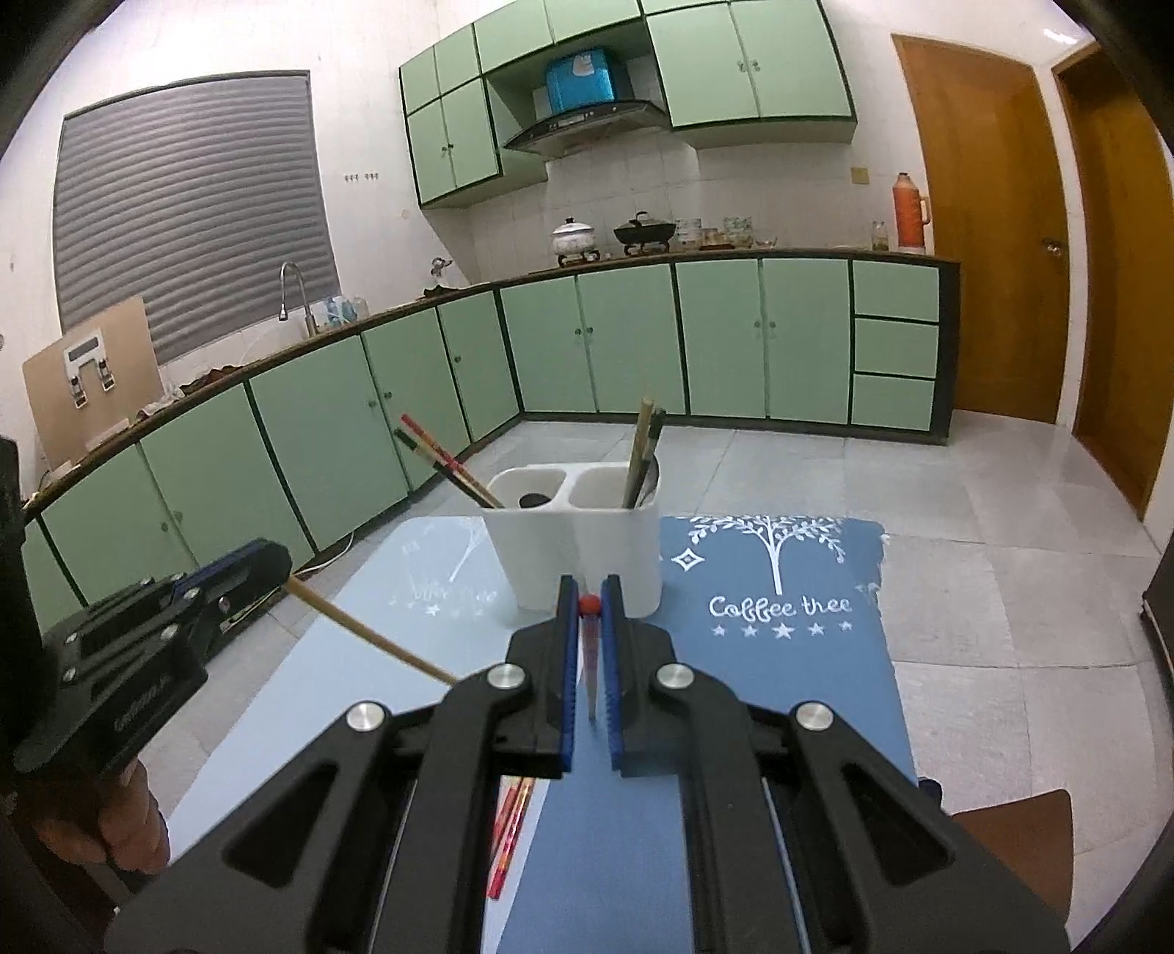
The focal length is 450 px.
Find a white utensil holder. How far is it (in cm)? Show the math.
Pixel: (580, 534)
Opposite edges: (491, 540), (658, 540)
Size in the image = 658 - 491 = 167 px
Physical size ≈ 14.2 cm
Distance = focal length · physical size / size in the image = 450 · 14.2 / 167 = 38.3 cm
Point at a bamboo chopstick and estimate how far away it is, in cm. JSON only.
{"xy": [295, 588], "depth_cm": 14.9}
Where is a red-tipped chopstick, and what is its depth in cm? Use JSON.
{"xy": [527, 787], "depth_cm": 25.6}
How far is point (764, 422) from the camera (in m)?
1.864
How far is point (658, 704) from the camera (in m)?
0.074
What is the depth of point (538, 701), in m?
0.075
